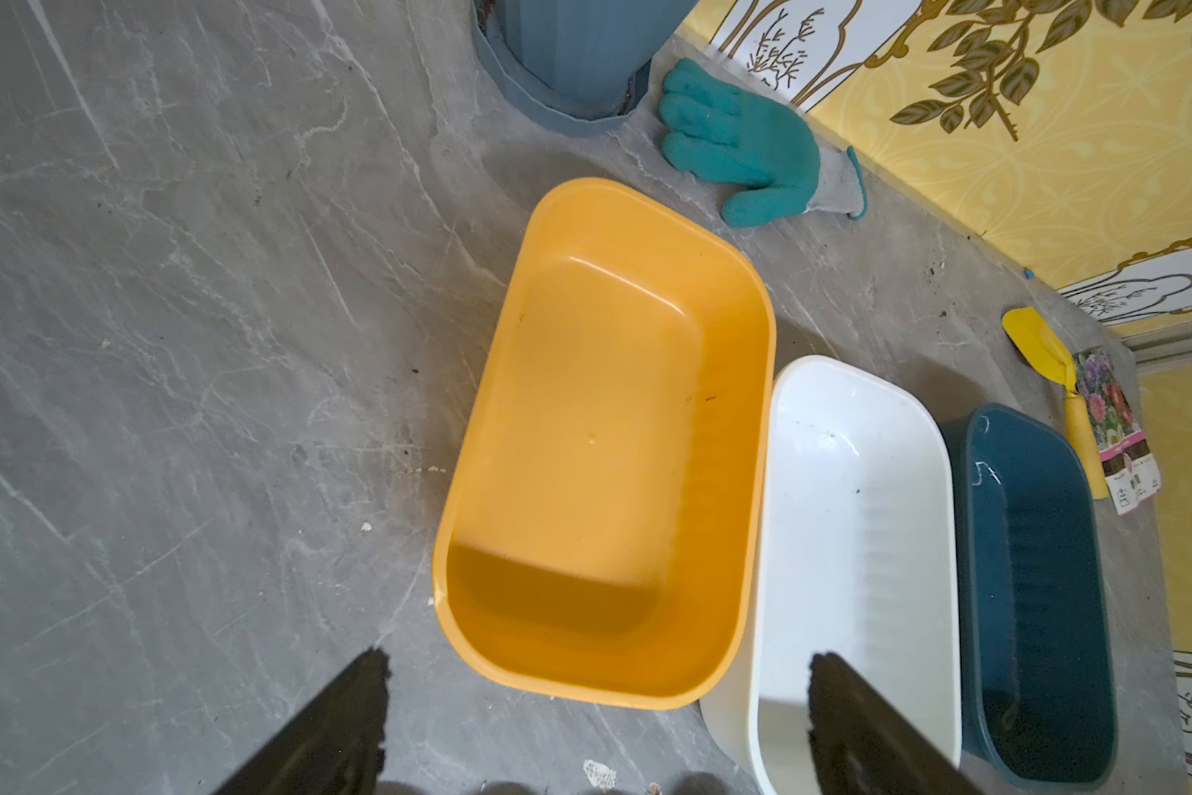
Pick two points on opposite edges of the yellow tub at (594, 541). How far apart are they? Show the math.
Real size: about 24.7 cm
Edge pixels: (560, 695), (683, 219)
Size in the image = sqrt((683 - 560)^2 + (695 - 219)^2) = 492 px
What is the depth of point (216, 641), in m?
0.220
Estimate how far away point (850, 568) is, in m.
0.372
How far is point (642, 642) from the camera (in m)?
0.282
